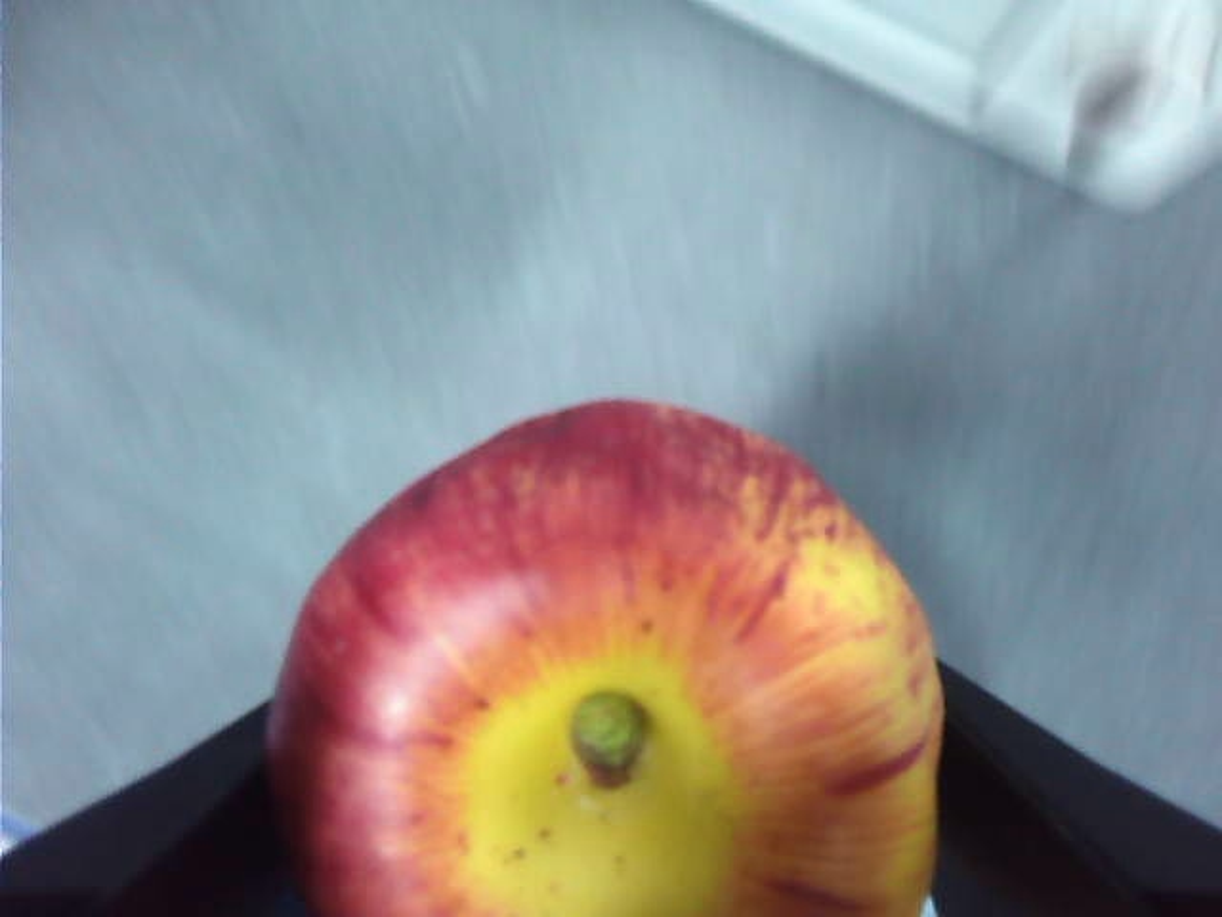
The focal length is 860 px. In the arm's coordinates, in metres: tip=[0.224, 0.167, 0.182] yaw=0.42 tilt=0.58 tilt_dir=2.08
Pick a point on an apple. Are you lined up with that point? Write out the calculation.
Apple: at (611, 667)
Going straight down, the gripper lands at: (633, 662)
Gap right in the picture ≈ -0.001 m
Gap up in the picture ≈ 0.001 m
Picture right, in the arm's axes = (cos(yaw), sin(yaw)) = (cos(0.42), sin(0.42)) = (0.913, 0.408)
Picture up, in the arm's axes = (-sin(yaw), cos(yaw)) = (-0.408, 0.913)
Move = gap right × picture right + gap up × picture up = -0.001 × (0.913, 0.408) + 0.001 × (-0.408, 0.913) = (-0.001, 0.001) m
Target = tip + move = (0.224, 0.167) + (-0.001, 0.001) = (0.223, 0.168) m
Length of the move = √((-0.001)² + 0.001²) = 0.001 m
Lined up (within 0.02 m)? 0.001 < 0.02, so yes
